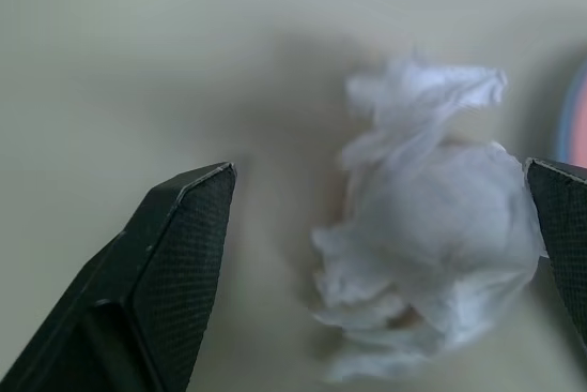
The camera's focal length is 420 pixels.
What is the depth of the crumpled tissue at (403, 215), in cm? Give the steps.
Real size ≈ 5.4 cm
Edges: (312, 235), (528, 189)
Apparent size = √((528 - 312)² + (235 - 189)²) = 221 px
Depth = focal length × real size / apparent size = 420 × 5.4 / 221 = 10.3 cm
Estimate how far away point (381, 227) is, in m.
0.099
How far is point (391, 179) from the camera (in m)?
0.102
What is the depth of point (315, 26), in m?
0.152
